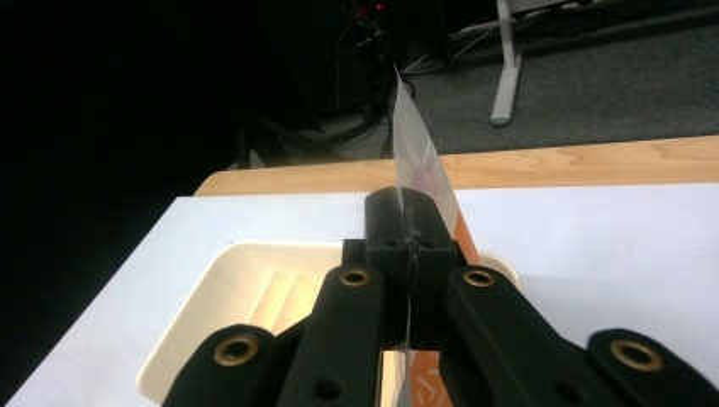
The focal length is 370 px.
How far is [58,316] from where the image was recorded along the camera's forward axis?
0.96 m

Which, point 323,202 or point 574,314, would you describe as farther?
point 323,202

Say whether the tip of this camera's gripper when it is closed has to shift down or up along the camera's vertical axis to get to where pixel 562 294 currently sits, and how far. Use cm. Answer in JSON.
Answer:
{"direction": "down", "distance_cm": 6.2}

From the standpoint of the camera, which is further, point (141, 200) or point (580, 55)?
point (580, 55)

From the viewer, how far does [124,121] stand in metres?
1.12

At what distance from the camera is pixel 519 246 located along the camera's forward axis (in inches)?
12.46

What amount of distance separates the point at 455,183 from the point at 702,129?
1.11 m

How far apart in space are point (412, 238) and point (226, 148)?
1544 mm

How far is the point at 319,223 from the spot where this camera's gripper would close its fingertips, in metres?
0.33

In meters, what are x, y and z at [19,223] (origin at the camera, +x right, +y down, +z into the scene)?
(-0.834, 0.049, 0.900)

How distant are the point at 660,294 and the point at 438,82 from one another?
1662 millimetres

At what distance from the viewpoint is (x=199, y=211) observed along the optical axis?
55.3 centimetres

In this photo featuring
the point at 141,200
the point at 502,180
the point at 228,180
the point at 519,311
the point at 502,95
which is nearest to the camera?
the point at 519,311

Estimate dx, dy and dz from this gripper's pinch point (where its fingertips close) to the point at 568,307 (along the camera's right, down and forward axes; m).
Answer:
(0.145, 0.070, 0.156)

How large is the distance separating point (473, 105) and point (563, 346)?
63.51 inches

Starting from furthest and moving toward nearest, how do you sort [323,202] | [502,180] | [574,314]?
[323,202] > [502,180] > [574,314]

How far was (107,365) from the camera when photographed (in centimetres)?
40.6

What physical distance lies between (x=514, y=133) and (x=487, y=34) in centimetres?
80.3

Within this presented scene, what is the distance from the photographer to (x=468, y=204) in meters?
0.37

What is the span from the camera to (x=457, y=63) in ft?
6.00

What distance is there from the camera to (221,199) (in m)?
0.55

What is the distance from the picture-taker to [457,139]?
1433 millimetres

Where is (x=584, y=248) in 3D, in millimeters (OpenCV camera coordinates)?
(181, 36, 294)

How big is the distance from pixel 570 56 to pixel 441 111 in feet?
1.86

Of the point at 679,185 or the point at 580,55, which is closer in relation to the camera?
the point at 679,185

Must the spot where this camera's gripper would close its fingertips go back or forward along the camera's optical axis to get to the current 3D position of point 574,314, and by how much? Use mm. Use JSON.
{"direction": "forward", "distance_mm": 151}

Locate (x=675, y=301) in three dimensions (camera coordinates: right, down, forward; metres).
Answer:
(0.213, 0.066, 0.245)
